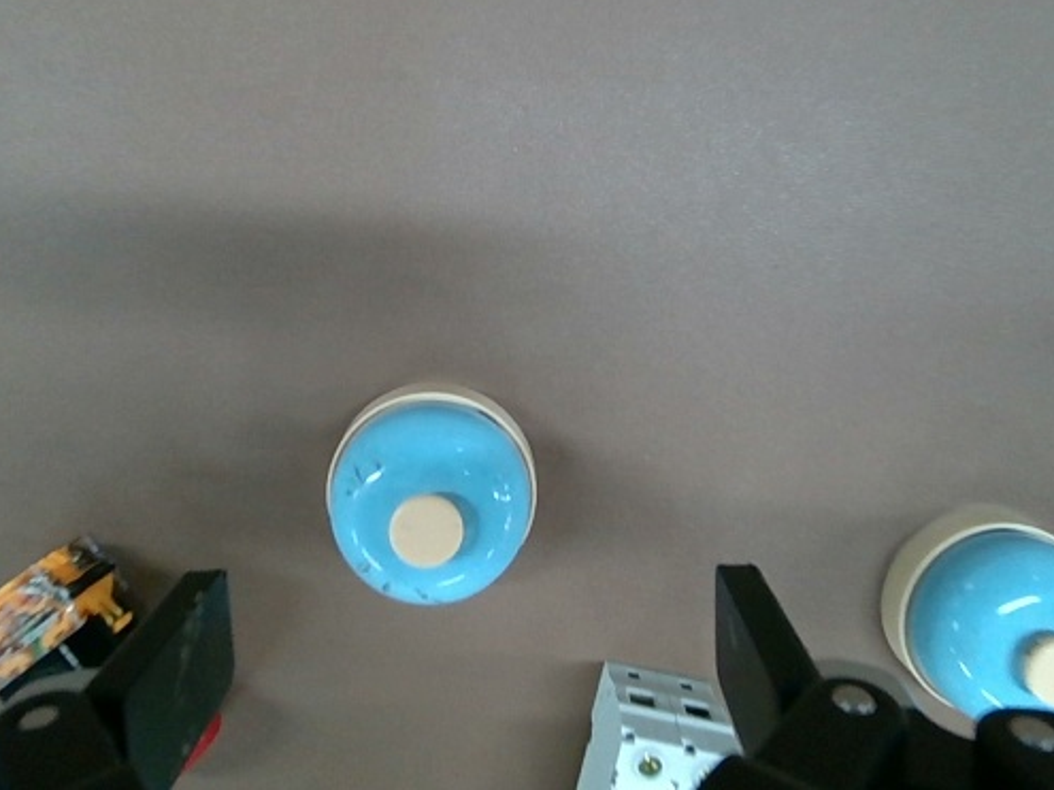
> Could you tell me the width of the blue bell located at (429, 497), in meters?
roughly 0.060 meters
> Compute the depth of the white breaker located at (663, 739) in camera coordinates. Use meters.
roughly 0.230 meters
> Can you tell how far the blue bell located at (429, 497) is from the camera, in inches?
roughly 8.8 inches
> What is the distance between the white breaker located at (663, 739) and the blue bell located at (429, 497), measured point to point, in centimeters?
roughly 9.6 centimeters
